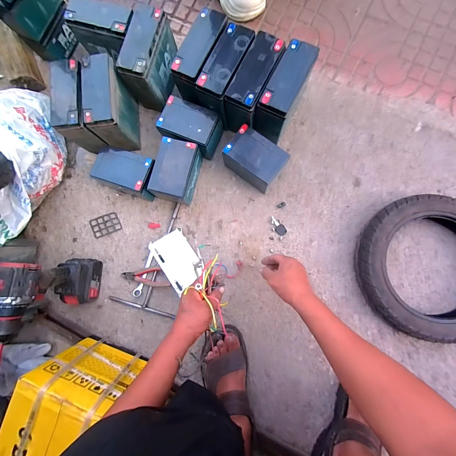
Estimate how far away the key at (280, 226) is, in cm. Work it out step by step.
Endpoints: (271, 217), (286, 232)
True span ~ 6.2 cm
Span in the image = sqrt((286 - 271)**2 + (232 - 217)**2) = 21 px
Focal length ~ 230 px
Depth = focal length * true span / span in the image = 230 * 6.2 / 21 = 67.9 cm
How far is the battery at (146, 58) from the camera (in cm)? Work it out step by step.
Endpoints: (163, 11), (135, 98)
True span ~ 25.5 cm
Span in the image = sqrt((163 - 135)**2 + (98 - 11)**2) = 91 px
Depth = focal length * true span / span in the image = 230 * 25.5 / 91 = 64.5 cm
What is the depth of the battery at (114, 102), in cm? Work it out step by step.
Endpoints: (106, 53), (113, 147)
True span ~ 25.8 cm
Span in the image = sqrt((113 - 106)**2 + (147 - 53)**2) = 94 px
Depth = focal length * true span / span in the image = 230 * 25.8 / 94 = 63.1 cm
